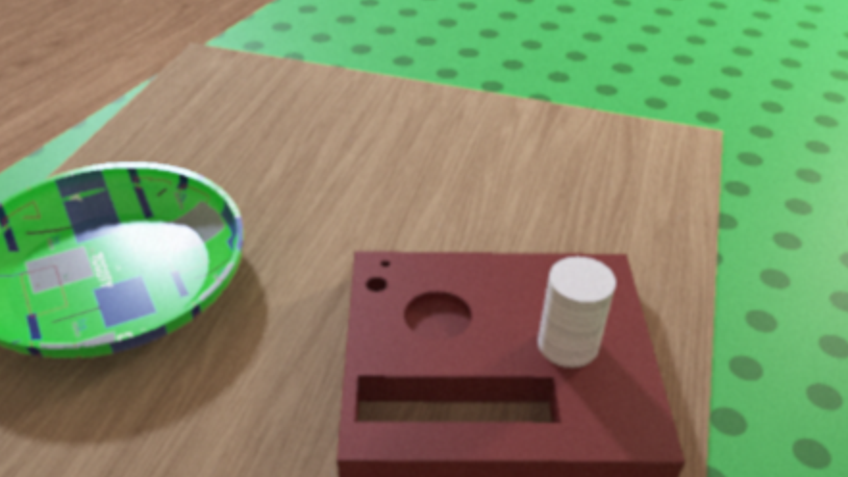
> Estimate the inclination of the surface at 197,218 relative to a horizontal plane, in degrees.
27
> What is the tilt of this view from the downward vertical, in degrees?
50
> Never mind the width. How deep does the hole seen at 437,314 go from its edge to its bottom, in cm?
0.6
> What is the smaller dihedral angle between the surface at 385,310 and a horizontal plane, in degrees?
0
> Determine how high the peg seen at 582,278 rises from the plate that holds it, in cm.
4.3
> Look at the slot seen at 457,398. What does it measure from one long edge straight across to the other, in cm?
2.7
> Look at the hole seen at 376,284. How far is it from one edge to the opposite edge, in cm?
1.2
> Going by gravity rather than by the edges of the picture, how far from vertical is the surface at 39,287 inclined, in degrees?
90
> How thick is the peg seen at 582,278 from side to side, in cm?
2.9
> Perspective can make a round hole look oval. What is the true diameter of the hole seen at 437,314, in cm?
3.4
